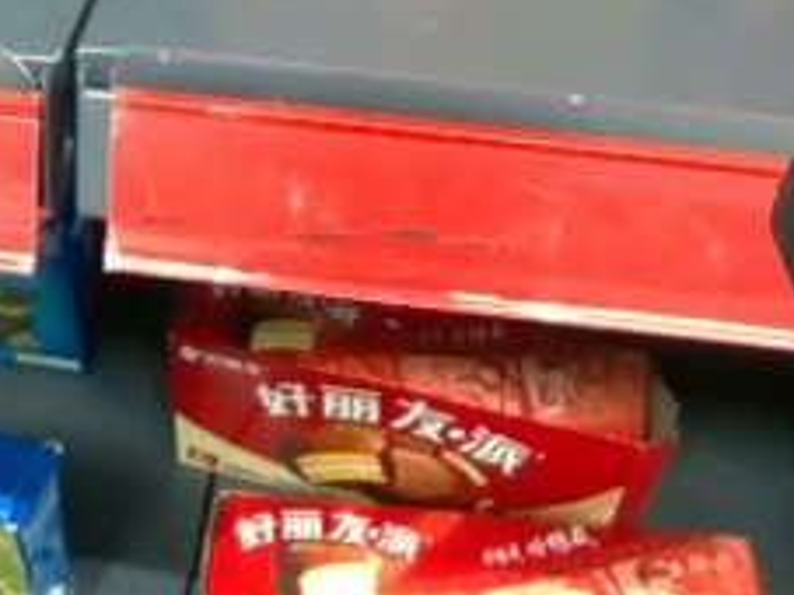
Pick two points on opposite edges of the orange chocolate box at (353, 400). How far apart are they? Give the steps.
True size ≈ 22.4 cm
Edges: (172, 378), (672, 439)
Size in pixels = √((672 − 172)² + (439 − 378)²) = 504 px
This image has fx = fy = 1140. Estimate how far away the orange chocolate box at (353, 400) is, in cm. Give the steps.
Distance from the camera = focal length × true size ÷ size in pixels = 1140 × 22.4 ÷ 504 = 50.7 cm
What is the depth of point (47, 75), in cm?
21.6
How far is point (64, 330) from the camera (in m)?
0.605
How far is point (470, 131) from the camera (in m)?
0.206
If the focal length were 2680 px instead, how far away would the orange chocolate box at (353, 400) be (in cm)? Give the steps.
Distance from the camera = focal length × true size ÷ size in pixels = 2680 × 22.4 ÷ 504 = 119.1 cm
